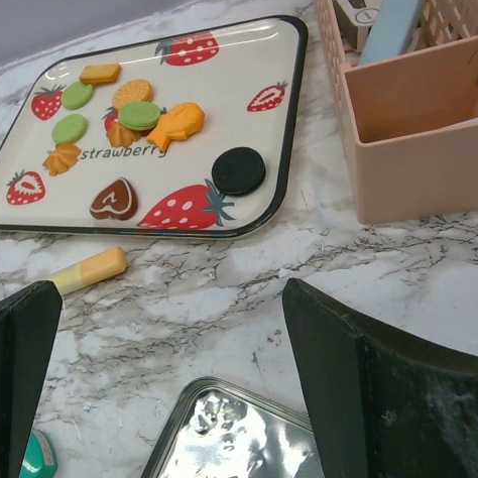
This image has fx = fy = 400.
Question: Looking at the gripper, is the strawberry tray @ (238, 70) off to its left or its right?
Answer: Right

